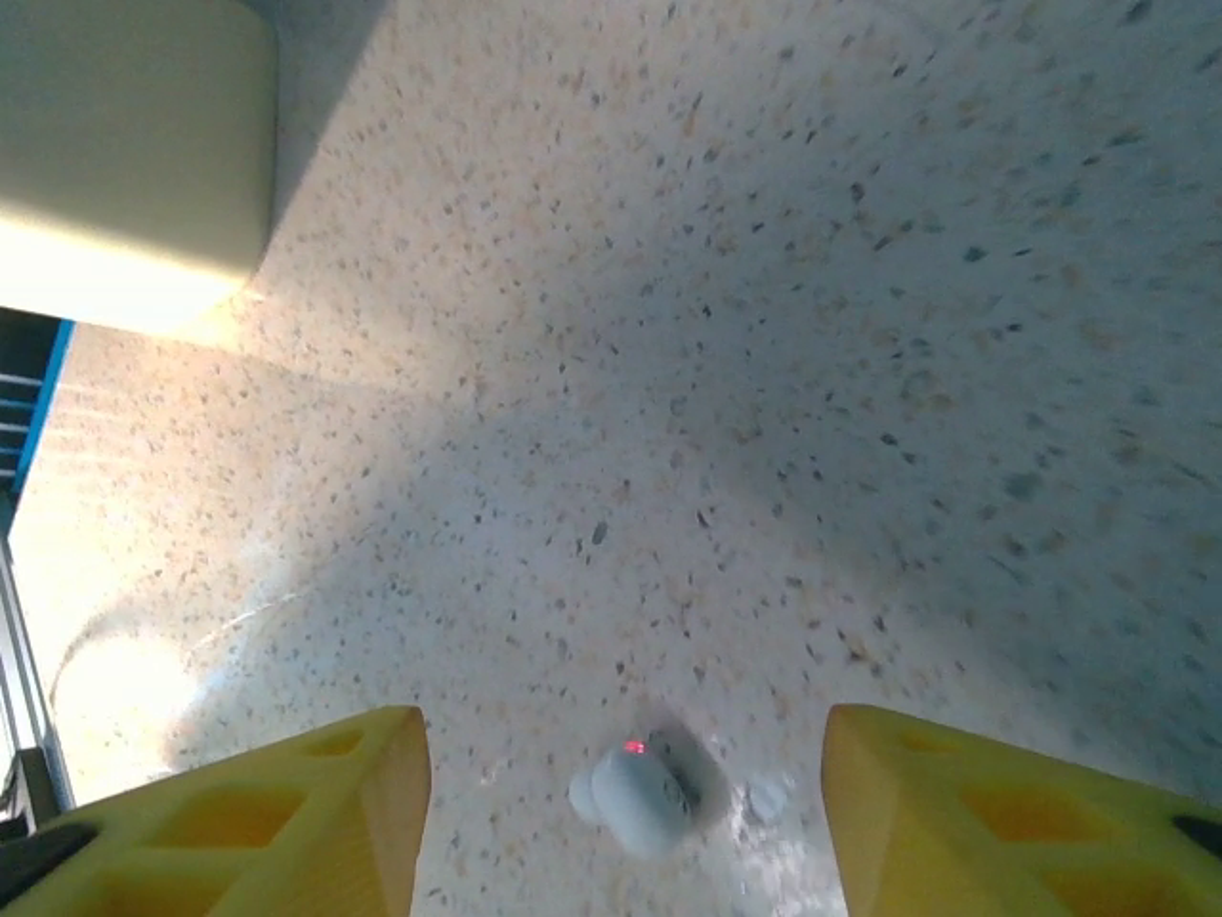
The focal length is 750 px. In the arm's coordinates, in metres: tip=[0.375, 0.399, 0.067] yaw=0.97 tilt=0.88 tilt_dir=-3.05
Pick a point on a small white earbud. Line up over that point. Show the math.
Small white earbud: at (631, 799)
Spot straight below the gripper: (805, 697)
Gap right in the image ~ -0.032 m
Gap up in the image ~ -0.019 m
Image right, in the arm's axes = (cos(yaw), sin(yaw)) = (cos(0.97), sin(0.97)) = (0.565, 0.825)
Image up, in the arm's axes = (-sin(yaw), cos(yaw)) = (-0.825, 0.565)
Move = gap right * image right + gap up * image up = -0.032 * (0.565, 0.825) + (-0.019) * (-0.825, 0.565) = (-0.002, -0.037) m
Goal = tip + move = (0.375, 0.399) + (-0.002, -0.037) = (0.373, 0.362) m
Length of the move = sqrt((-0.002)**2 + (-0.037)**2) = 0.037 m
Lined up already (within 0.02 m)? 0.037 >= 0.02, so no
